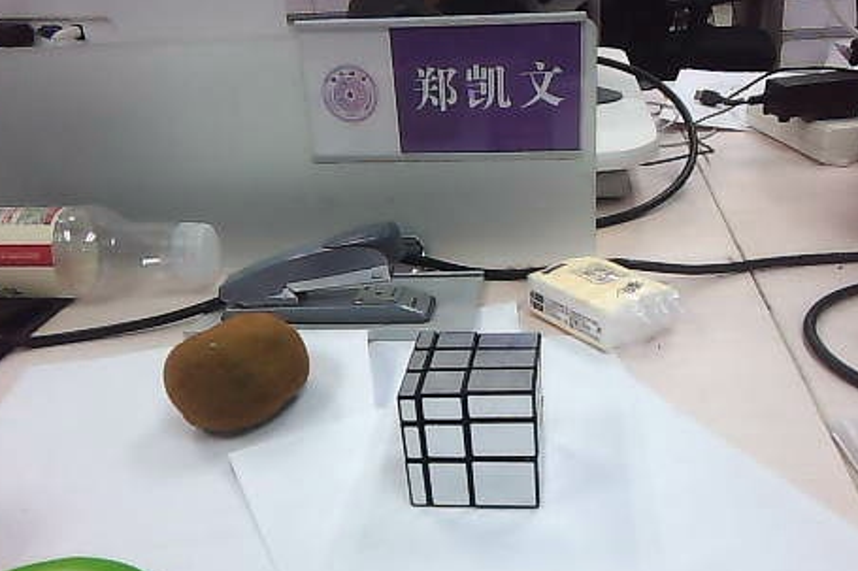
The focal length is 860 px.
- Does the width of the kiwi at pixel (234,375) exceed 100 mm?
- No.
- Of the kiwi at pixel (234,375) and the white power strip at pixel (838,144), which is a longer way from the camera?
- The white power strip.
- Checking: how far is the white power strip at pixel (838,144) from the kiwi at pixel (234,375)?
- 59.4 cm.
